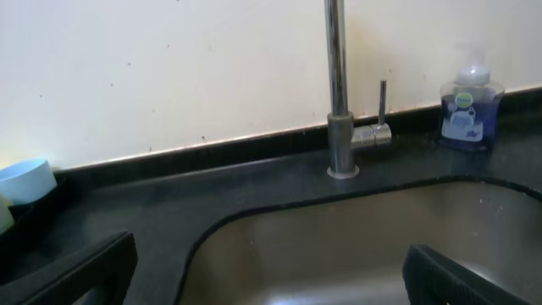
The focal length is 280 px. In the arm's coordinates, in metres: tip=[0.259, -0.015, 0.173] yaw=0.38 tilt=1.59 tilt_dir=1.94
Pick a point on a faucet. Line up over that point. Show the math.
Faucet: pixel (349, 139)
Where the gripper would land: below the picture
Gap right in the picture: about 0.092 m
Gap up in the picture: about 0.307 m
Picture right, in the arm's axes = (cos(yaw), sin(yaw)) = (cos(0.38), sin(0.38)) = (0.929, 0.371)
Picture up, in the arm's axes = (-sin(yaw), cos(yaw)) = (-0.371, 0.929)
Move = gap right * picture right + gap up * picture up = 0.092 * (0.929, 0.371) + 0.307 * (-0.371, 0.929) = (-0.028, 0.319) m
Target = tip + move = (0.259, -0.015) + (-0.028, 0.319) = (0.231, 0.304) m
Length of the move = sqrt((-0.028)^2 + 0.319^2) = 0.320 m
Lined up already (within 0.02 m)? 0.320 >= 0.02, so no
